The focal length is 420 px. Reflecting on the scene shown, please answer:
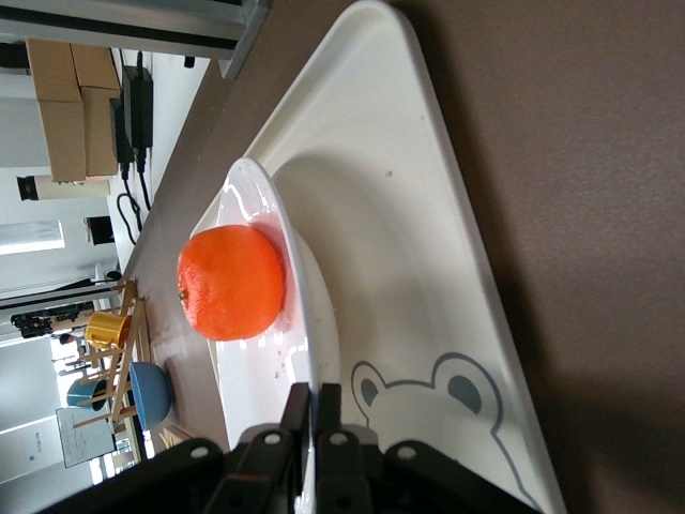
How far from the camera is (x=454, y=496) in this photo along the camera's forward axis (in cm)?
9.3

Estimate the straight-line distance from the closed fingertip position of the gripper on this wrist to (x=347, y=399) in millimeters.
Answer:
89

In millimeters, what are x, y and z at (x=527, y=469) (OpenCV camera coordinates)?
(65, 75, 146)

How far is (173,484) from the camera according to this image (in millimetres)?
99

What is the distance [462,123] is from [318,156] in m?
0.100

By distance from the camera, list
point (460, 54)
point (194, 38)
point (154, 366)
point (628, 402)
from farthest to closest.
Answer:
point (154, 366) → point (194, 38) → point (460, 54) → point (628, 402)

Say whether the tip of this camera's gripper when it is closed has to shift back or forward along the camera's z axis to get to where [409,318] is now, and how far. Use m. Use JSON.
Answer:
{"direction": "forward", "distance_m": 0.028}

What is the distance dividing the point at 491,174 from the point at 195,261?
0.490ft

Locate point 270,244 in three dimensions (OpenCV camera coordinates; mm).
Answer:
(-42, -8, 231)

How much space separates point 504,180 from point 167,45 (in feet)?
0.768

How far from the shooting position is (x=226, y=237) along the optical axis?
0.720 ft

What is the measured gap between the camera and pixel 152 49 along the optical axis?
0.264 metres

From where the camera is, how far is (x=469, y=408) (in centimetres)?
16.8

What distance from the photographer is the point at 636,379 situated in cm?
11.8

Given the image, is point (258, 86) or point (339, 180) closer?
point (339, 180)

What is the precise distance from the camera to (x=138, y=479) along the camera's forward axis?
0.325ft

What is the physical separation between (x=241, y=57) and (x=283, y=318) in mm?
191

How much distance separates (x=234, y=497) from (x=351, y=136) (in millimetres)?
166

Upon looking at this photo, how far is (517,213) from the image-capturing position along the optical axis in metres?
0.141

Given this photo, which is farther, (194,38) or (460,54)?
(194,38)

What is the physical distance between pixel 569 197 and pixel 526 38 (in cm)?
5.2

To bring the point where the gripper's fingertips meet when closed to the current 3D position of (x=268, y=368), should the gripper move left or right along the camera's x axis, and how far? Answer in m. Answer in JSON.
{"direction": "left", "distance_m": 0.039}

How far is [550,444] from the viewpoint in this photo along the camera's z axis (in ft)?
0.472

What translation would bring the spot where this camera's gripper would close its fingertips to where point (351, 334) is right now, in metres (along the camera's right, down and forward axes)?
(0.014, -0.017, 0.069)

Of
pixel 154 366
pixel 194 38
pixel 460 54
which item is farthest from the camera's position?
pixel 154 366

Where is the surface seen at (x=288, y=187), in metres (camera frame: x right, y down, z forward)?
(-0.037, -0.046, 0.269)

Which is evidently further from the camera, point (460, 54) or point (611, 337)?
point (460, 54)
